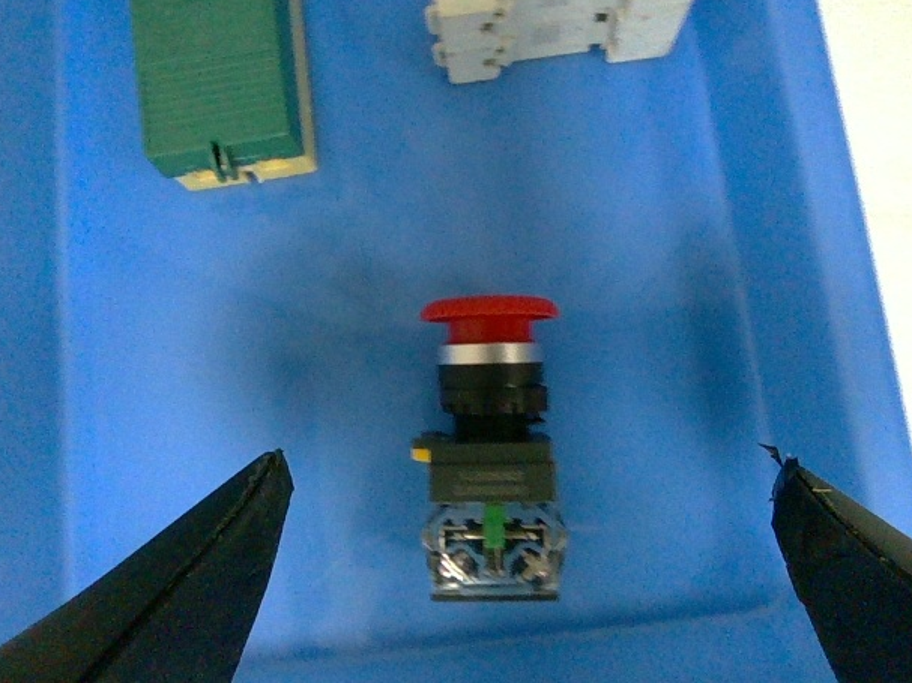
how far should the hand go to the side and up or down to be in front of the green rectangular switch block
Answer in a sentence. -> To face the green rectangular switch block head-on, the hand should translate 0.079 m left and 0.049 m up.
Going 0.068 m along the direction the fingers point: short of the white blocky component still? (Y/N) -> Y
Give the along-axis distance from the fingertip plane to the green rectangular switch block. Answer in a sentence. -> The remaining forward travel before the fingers are even with the green rectangular switch block is 0.107 m.
